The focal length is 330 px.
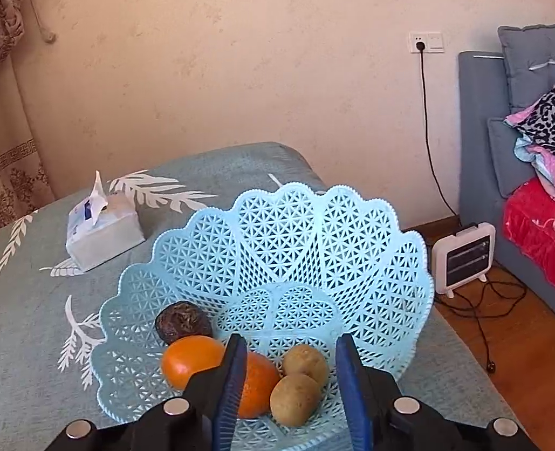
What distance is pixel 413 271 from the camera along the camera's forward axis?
17.5 cm

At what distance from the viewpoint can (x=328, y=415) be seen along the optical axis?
0.422 ft

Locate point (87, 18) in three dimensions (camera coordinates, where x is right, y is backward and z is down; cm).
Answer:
(-66.4, -85.7, -74.7)

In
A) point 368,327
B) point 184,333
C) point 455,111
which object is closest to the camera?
point 368,327

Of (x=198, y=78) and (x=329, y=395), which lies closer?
(x=329, y=395)

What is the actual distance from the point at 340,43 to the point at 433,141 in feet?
1.92

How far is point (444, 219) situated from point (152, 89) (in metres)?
1.40

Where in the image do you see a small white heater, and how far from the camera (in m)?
(463, 257), 1.120 m

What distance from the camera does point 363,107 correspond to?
1.20 m

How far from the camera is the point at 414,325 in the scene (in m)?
0.14

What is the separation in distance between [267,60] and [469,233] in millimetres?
962

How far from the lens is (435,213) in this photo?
1471mm

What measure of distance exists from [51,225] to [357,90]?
109.4 centimetres

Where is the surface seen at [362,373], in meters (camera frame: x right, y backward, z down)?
(0.025, -0.088, 0.043)

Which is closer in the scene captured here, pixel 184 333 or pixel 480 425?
pixel 480 425

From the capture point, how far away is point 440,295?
116.6cm

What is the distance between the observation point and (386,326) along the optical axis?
177 mm

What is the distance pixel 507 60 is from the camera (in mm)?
989
